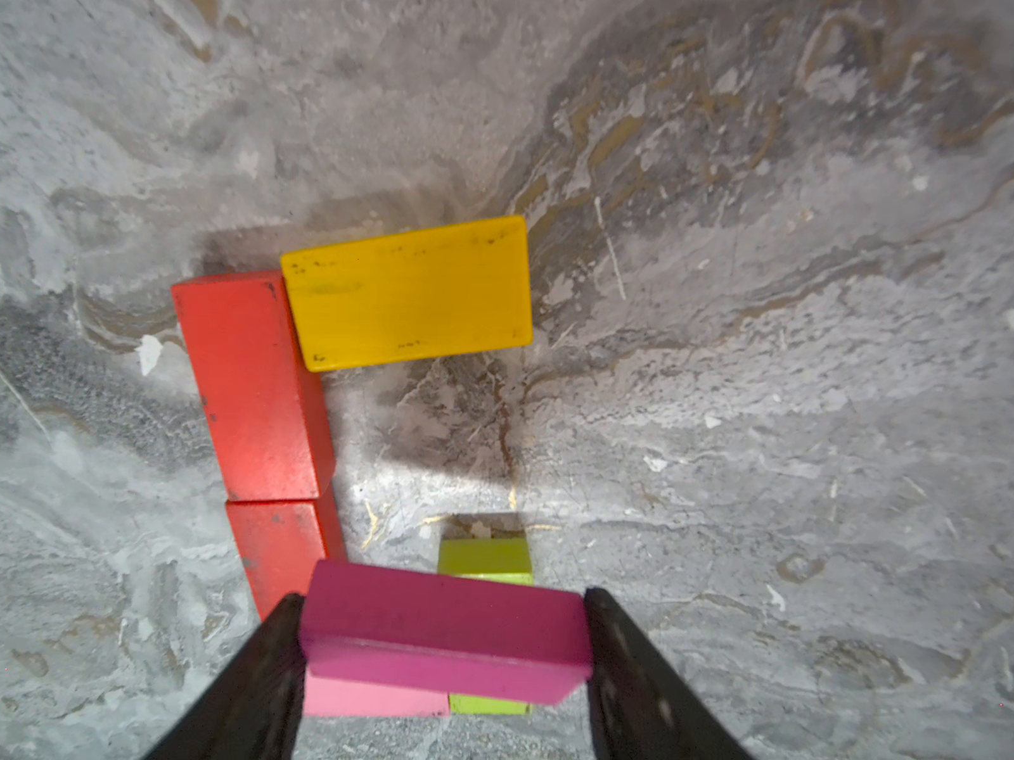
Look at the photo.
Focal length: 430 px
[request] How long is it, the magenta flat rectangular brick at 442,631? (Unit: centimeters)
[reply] 6
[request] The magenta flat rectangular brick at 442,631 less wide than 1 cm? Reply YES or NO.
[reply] NO
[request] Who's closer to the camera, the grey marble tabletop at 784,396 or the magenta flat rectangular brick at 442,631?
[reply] magenta flat rectangular brick
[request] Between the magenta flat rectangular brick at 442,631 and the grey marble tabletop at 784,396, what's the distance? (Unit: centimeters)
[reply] 11
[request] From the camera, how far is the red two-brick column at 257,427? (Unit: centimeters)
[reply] 12
